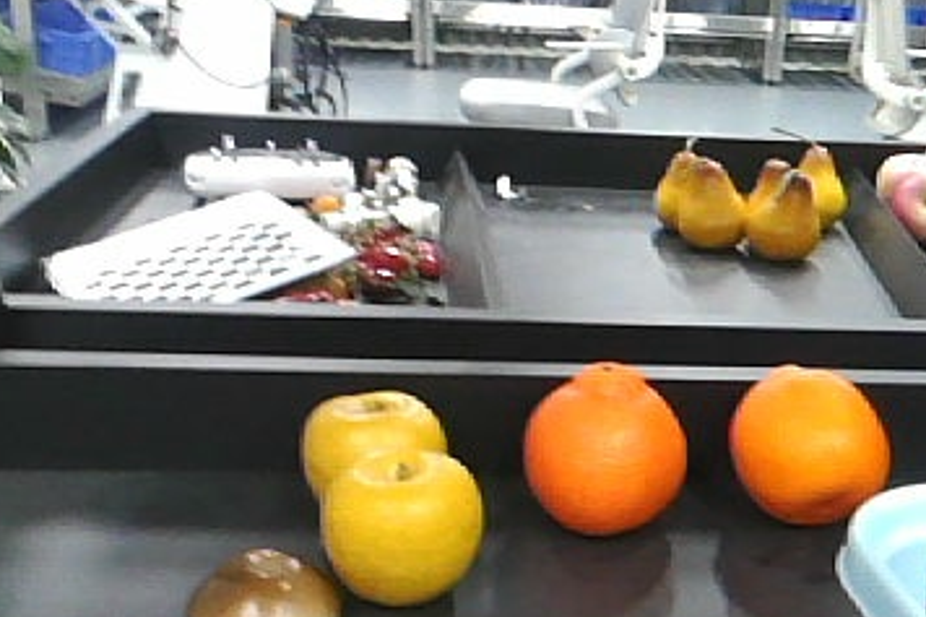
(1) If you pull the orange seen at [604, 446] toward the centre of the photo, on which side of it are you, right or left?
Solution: left
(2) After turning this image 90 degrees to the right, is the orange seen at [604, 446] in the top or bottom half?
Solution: bottom
